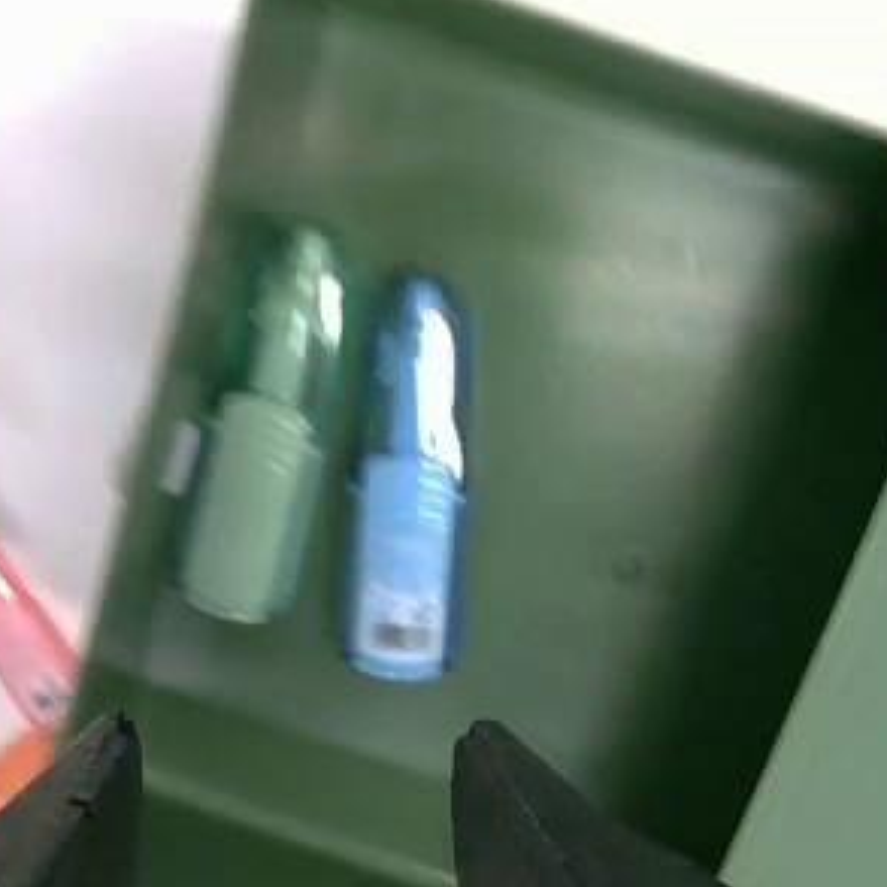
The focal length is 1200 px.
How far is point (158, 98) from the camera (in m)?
0.381
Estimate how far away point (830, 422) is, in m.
0.245
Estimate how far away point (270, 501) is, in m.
0.253
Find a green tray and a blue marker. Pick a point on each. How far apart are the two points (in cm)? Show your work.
Green tray: at (709, 276), depth ~ 24.3 cm
Blue marker: at (407, 476), depth ~ 24.9 cm
Gap across the image ~ 7.4 cm
Depth gap = 24.9 - 24.3 = 0.6 cm
Distance = sqrt(gap across the image**2 + depth gap**2) = sqrt(7.4**2 + 0.6**2) = 7.4 cm
